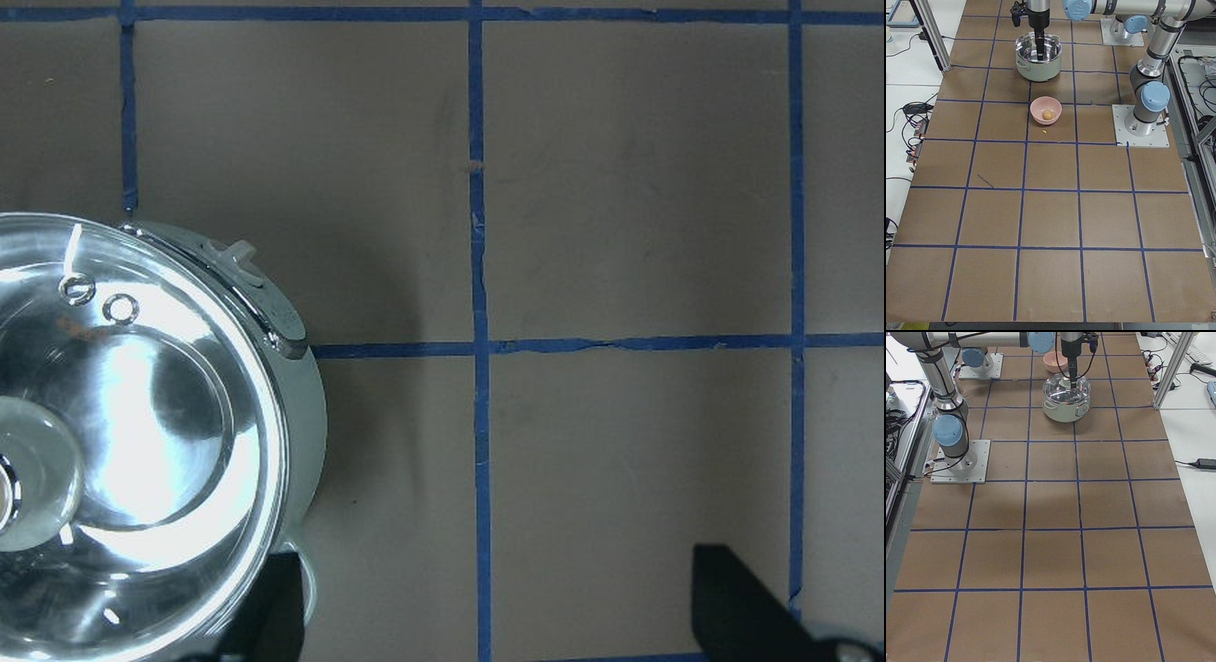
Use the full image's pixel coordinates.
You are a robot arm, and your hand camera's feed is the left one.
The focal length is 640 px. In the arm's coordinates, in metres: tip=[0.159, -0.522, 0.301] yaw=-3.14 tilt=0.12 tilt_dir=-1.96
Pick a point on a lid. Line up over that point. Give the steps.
Lid: pixel (139, 415)
Where the gripper would land: (444, 421)
Gap right in the image ~ -0.197 m
Gap up in the image ~ 0.013 m
Image right, in the arm's axes = (cos(yaw), sin(yaw)) = (cos(-3.14), sin(-3.14)) = (-1.000, -0.002)
Image up, in the arm's axes = (-sin(yaw), cos(yaw)) = (0.002, -1.000)
Move = gap right * image right + gap up * image up = -0.197 * (-1.000, -0.002) + 0.013 * (0.002, -1.000) = (0.197, -0.013) m
Goal = tip + move = (0.159, -0.522) + (0.197, -0.013) = (0.356, -0.535) m
Distance to move = sqrt(0.197**2 + (-0.013)**2) = 0.197 m
Lined up before the move (within 0.02 m)? 0.197 >= 0.02, so no
